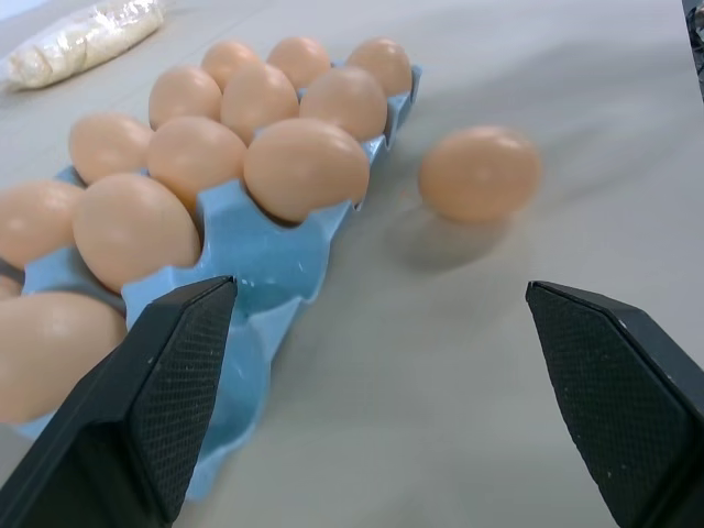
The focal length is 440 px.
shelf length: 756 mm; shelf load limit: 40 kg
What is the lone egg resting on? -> The light grey tabletop.
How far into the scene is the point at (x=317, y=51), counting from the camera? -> 23.5 cm
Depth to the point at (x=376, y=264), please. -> 18.3 cm
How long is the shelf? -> 756 mm
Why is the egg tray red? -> It isn't red; it's blue.
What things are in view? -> Brown eggs, a blue egg tray, a pale item in clear plastic wrap and two black gripper fingers on a light surface.
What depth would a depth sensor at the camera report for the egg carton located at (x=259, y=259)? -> 16.4 cm
